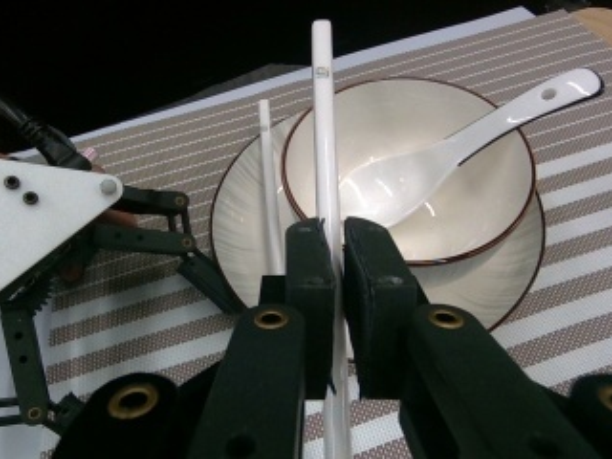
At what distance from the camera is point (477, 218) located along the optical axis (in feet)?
0.716

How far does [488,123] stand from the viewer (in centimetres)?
19.8

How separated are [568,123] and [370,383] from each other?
29.2 cm

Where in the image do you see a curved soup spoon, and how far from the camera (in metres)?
[458,148], 0.207 metres

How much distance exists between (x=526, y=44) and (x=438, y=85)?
186 mm

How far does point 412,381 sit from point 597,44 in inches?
15.05

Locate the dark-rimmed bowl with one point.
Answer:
(479, 205)

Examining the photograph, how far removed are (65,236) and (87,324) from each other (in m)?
0.129

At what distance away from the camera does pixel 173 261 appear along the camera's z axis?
0.262 meters

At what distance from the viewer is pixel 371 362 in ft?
0.253

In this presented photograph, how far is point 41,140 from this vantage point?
15.2cm

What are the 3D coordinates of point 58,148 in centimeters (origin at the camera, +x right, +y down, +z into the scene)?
(-9.3, -3.0, 15.3)

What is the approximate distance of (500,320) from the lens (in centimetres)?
18.6

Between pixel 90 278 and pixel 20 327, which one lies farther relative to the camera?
pixel 90 278

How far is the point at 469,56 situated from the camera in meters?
0.343

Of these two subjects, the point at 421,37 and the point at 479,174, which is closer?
the point at 479,174

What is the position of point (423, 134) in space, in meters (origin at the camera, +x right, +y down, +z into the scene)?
(0.065, -0.052, 0.231)

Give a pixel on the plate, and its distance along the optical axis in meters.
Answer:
[507,278], 0.208 meters

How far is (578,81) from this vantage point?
18.1 centimetres

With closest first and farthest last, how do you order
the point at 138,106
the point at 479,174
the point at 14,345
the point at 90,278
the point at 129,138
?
the point at 14,345, the point at 479,174, the point at 90,278, the point at 129,138, the point at 138,106
